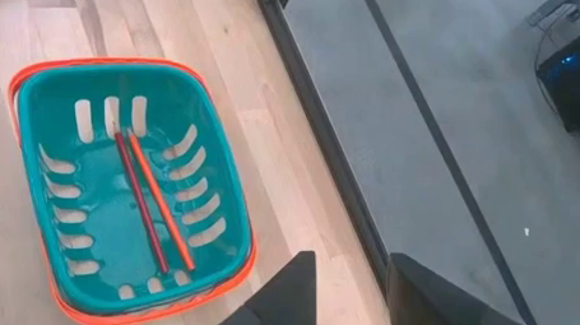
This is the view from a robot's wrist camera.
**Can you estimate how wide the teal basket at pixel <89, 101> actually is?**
0.161 meters

